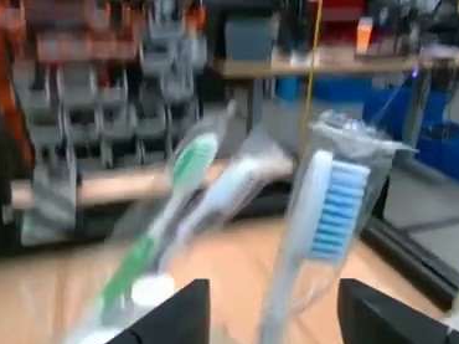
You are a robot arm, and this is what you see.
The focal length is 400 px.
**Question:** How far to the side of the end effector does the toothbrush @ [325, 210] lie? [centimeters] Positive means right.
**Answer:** 1.2

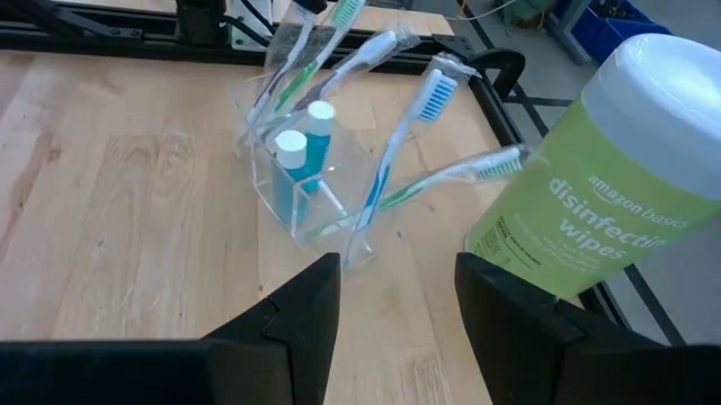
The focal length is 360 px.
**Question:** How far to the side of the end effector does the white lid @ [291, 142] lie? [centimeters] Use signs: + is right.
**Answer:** -6.4

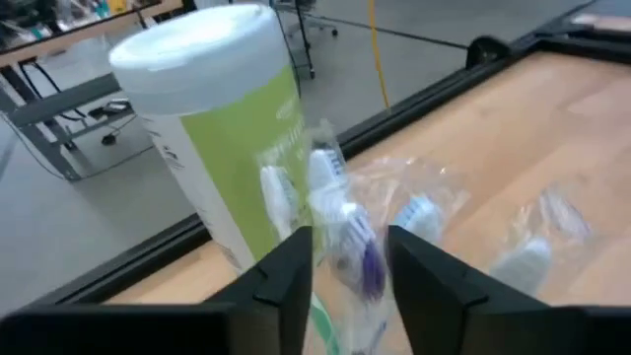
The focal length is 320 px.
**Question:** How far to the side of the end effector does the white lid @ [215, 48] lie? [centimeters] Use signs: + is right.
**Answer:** -6.4

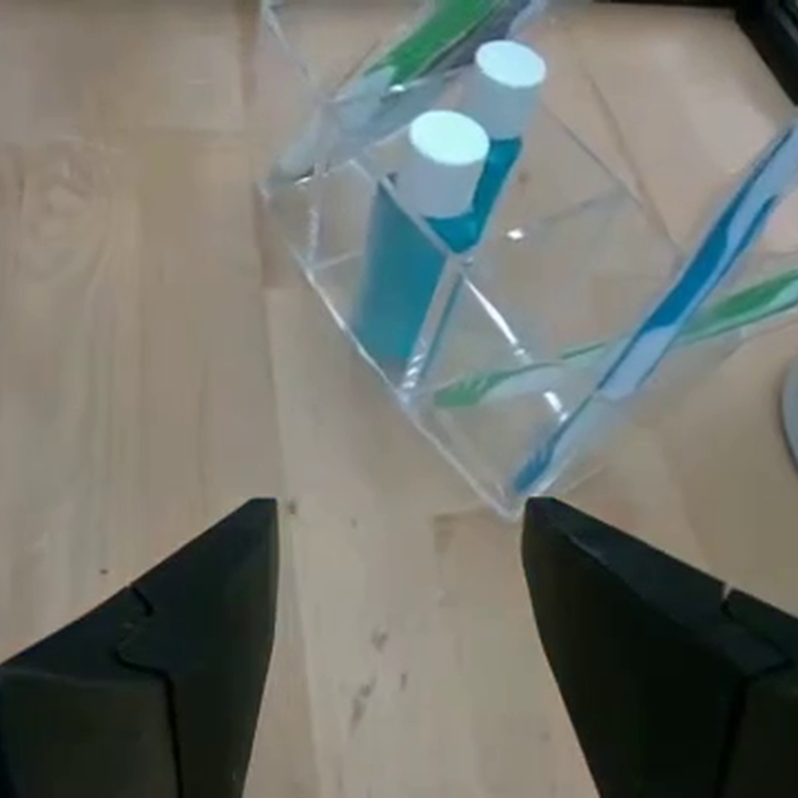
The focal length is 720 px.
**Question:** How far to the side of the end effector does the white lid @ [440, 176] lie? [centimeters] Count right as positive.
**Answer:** 1.9

